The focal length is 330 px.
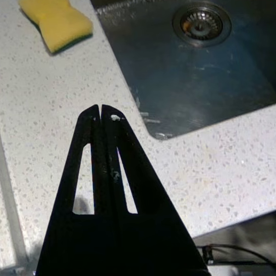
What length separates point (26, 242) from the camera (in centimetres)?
30.3

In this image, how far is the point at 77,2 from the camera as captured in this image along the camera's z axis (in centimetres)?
41.7

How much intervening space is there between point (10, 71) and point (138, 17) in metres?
0.405

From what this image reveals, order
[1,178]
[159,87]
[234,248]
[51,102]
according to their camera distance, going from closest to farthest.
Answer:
[1,178], [51,102], [159,87], [234,248]

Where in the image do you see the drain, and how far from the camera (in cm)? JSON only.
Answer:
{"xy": [201, 23], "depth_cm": 70.2}

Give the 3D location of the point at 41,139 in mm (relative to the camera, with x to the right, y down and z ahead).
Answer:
(-103, 2, 343)

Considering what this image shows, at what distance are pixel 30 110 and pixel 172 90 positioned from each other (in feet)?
1.115

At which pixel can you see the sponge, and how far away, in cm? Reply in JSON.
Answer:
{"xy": [55, 16], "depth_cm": 37.7}

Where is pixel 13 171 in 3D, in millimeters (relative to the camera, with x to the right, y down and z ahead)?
(-129, 36, 327)

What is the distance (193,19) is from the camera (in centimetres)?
70.5

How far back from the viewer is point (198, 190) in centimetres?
33.6

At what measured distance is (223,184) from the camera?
341 mm

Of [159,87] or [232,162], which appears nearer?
[232,162]

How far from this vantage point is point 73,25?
373 millimetres

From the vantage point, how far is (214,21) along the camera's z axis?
706 millimetres

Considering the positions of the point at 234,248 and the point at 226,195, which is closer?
the point at 226,195

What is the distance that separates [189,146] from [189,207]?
0.207ft

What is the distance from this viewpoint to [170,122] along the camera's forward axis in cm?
60.6

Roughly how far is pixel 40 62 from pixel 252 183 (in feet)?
0.863
